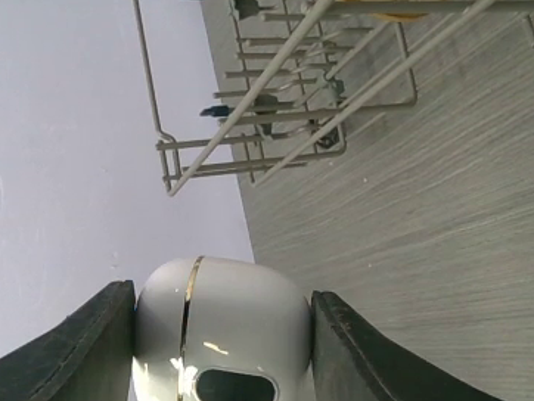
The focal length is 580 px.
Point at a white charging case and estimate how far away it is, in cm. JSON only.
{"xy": [223, 325], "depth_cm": 13.3}
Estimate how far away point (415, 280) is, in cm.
43.5
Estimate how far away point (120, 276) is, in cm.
76.4
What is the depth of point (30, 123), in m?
0.762
